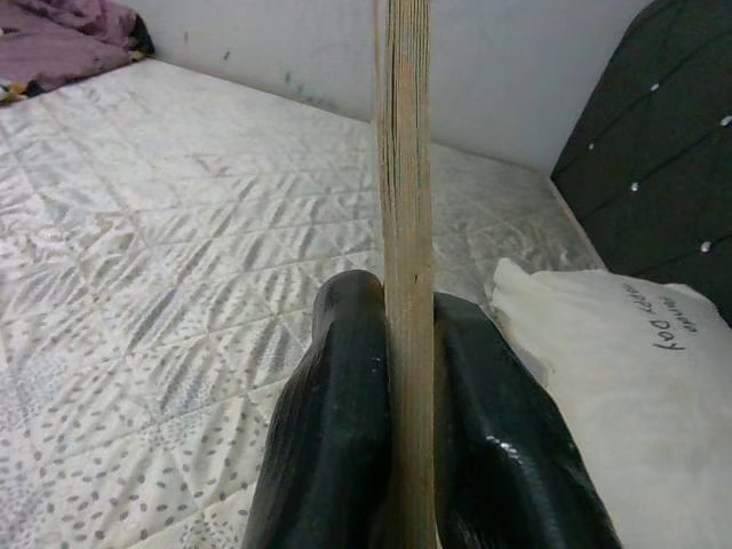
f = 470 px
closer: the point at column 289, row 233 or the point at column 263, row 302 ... point at column 263, row 302
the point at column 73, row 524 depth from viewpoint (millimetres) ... 381
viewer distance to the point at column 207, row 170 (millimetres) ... 903
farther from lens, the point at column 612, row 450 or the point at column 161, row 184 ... point at column 161, row 184
